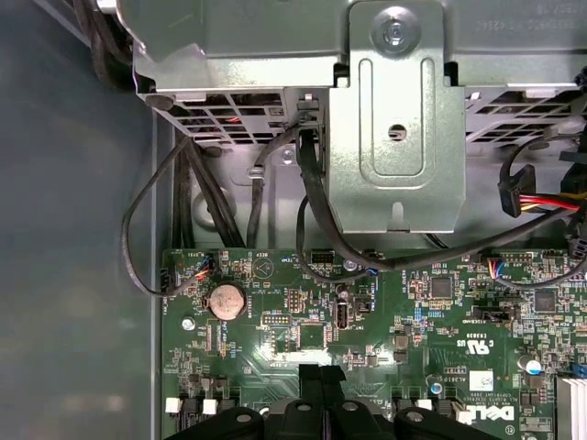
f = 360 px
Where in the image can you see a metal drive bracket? (394, 137)
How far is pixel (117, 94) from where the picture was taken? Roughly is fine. approximately 170 mm
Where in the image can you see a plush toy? not in the image
